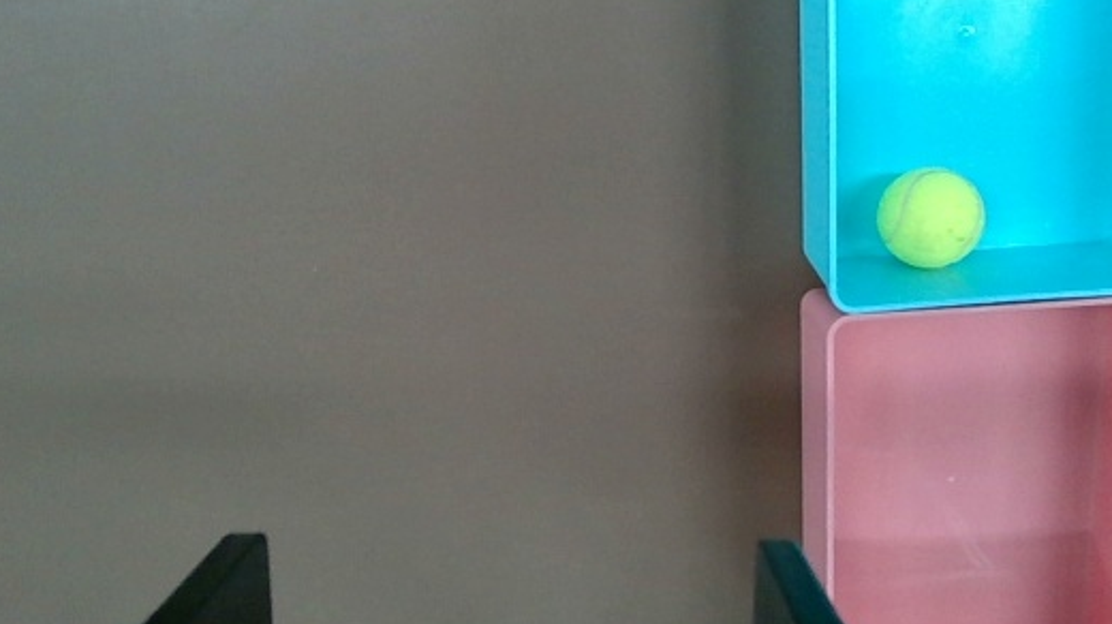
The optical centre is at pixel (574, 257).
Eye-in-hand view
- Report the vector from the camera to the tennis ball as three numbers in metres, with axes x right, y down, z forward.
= (0.230, -0.026, 0.529)
